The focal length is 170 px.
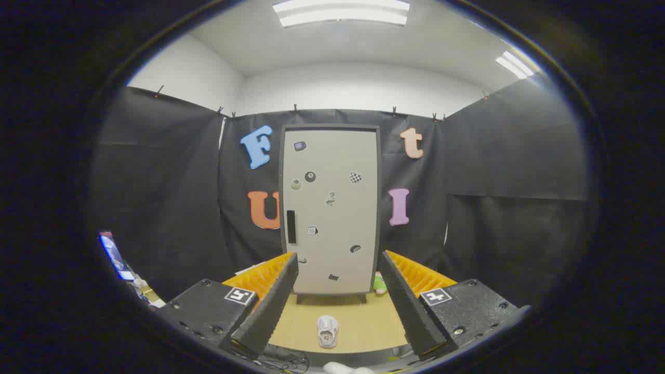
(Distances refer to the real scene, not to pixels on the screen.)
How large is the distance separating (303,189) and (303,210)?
8.5 centimetres

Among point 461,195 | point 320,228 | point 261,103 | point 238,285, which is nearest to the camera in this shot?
point 238,285

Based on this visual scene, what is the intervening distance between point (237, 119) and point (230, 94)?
0.569 m

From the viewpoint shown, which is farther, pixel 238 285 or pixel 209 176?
pixel 209 176

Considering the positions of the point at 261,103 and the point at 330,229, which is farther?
the point at 261,103

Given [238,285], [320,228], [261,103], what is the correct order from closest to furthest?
[238,285], [320,228], [261,103]

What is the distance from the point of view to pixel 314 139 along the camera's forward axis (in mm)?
600

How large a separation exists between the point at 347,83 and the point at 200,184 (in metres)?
1.603

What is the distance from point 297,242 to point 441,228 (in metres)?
1.172

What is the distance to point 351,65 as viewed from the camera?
1.297 m

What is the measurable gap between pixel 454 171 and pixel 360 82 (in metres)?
1.243

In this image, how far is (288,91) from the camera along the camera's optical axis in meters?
1.313

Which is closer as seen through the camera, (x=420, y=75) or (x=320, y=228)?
(x=320, y=228)

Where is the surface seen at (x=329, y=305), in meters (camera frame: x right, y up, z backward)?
(-0.042, -0.672, -0.638)

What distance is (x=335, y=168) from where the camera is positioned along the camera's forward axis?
1.983 feet

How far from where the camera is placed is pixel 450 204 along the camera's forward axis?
1.084 metres

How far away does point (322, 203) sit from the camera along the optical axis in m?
0.602

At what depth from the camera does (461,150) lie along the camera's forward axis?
0.923 m

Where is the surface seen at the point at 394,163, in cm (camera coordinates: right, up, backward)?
(42.8, 22.0, -120.3)

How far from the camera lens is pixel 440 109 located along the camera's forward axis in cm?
122.6

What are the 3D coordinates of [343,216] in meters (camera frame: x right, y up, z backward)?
(0.021, -0.116, -0.605)

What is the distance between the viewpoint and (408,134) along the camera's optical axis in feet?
3.931

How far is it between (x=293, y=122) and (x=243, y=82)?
1.221m
